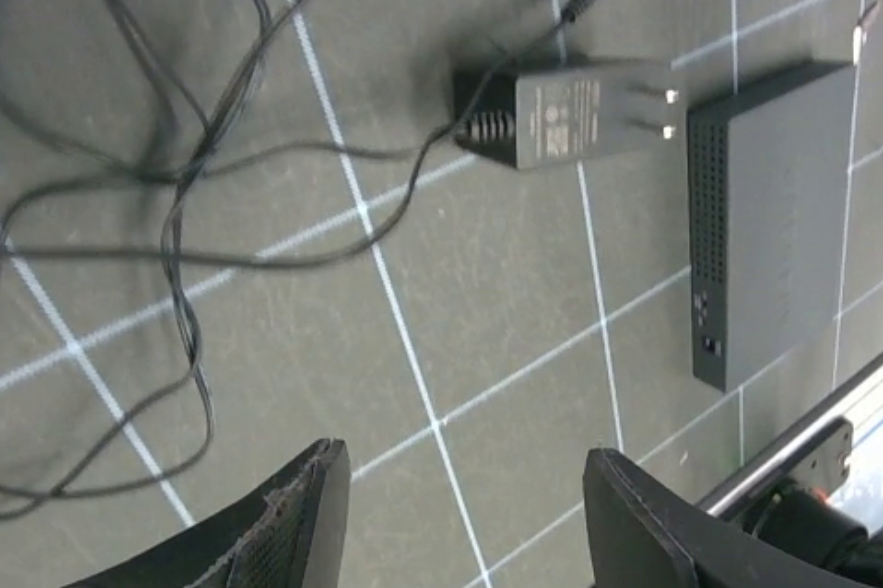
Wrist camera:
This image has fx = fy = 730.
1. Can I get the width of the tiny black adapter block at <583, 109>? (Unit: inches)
1.3 inches
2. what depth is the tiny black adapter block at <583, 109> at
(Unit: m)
0.258 meters
